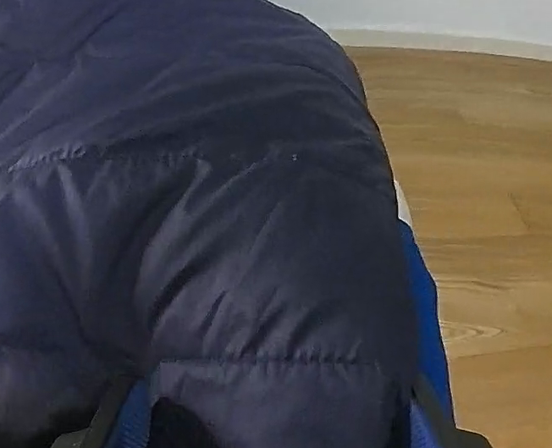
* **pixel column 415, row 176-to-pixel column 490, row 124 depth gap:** 14.5 cm
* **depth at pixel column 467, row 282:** 74.6 cm
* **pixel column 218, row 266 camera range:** 11.7 cm
